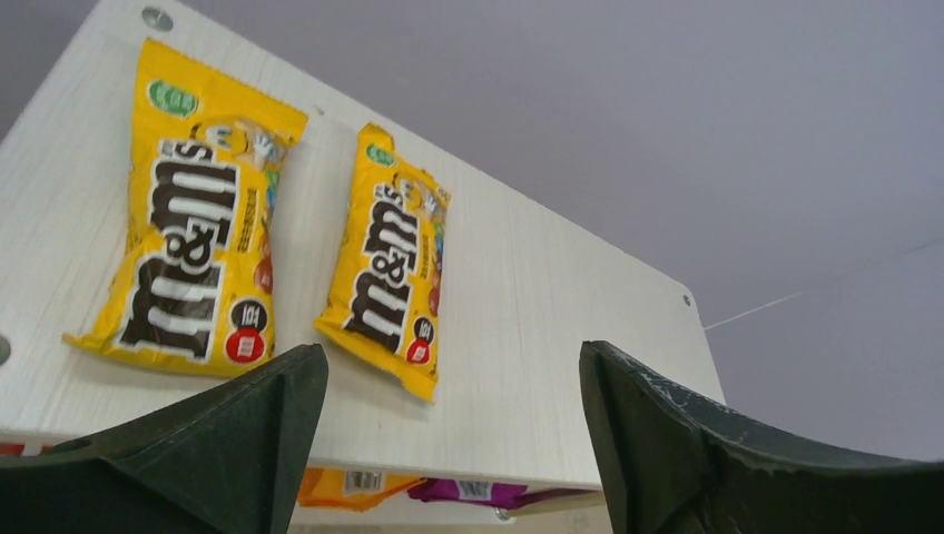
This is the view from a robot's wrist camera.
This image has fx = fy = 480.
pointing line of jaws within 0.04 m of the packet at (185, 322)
No
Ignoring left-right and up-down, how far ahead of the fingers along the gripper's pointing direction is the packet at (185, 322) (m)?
0.008 m
